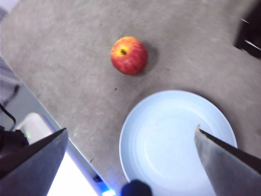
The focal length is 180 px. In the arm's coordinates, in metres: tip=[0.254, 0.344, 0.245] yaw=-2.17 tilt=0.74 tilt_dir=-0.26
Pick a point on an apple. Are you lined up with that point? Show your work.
Apple: at (129, 55)
Going straight down, the gripper lands at: (167, 149)
Offset right in the picture ≈ -0.055 m
Offset up in the picture ≈ 0.166 m
Picture right, in the arm's axes = (cos(yaw), sin(yaw)) = (cos(-2.17), sin(-2.17)) = (-0.564, -0.826)
Picture up, in the arm's axes = (-sin(yaw), cos(yaw)) = (0.826, -0.564)
Move = offset right × picture right + offset up × picture up = -0.055 × (-0.564, -0.826) + 0.166 × (0.826, -0.564) = (0.168, -0.048) m
Target = tip + move = (0.254, 0.344) + (0.168, -0.048) = (0.422, 0.296) m
Distance to move = √(0.168² + (-0.048)²) = 0.175 m
Lined up (within 0.02 m)? 0.175 ≥ 0.02, so no
